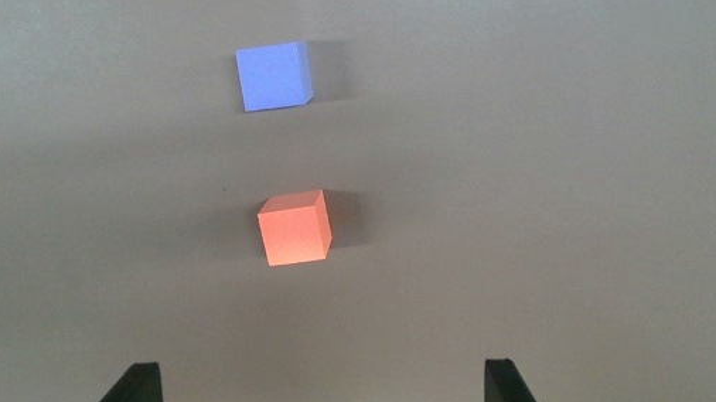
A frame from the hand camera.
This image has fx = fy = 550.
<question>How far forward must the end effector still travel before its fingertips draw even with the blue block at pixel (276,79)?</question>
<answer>About 38.1 centimeters.</answer>
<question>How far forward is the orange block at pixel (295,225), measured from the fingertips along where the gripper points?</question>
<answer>About 40.5 centimeters.</answer>
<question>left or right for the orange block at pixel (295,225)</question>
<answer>Left.</answer>
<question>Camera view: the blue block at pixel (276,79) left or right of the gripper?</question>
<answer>Left.</answer>
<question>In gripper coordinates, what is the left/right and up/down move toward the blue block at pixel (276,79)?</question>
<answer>Left: 6.6 centimeters; up: 10.4 centimeters.</answer>
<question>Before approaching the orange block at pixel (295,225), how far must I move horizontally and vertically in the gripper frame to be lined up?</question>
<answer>Left: 5.3 centimeters; down: 4.5 centimeters.</answer>
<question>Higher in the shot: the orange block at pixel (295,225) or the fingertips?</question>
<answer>The orange block at pixel (295,225).</answer>
